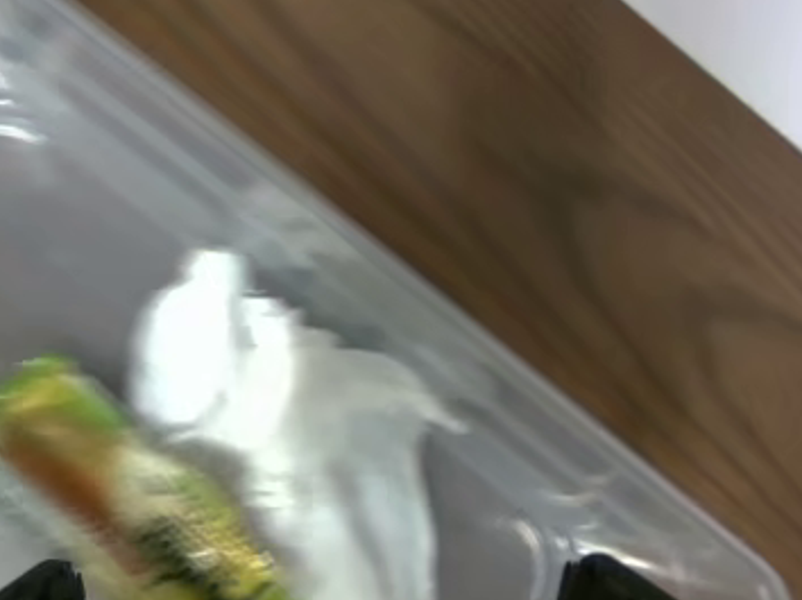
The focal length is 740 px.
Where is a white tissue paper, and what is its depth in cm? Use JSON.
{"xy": [250, 383], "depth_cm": 25.0}
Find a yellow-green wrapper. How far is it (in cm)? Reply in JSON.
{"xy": [148, 528], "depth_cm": 23.1}
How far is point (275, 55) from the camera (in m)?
0.31
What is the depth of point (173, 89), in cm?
30.3
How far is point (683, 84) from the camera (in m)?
0.34
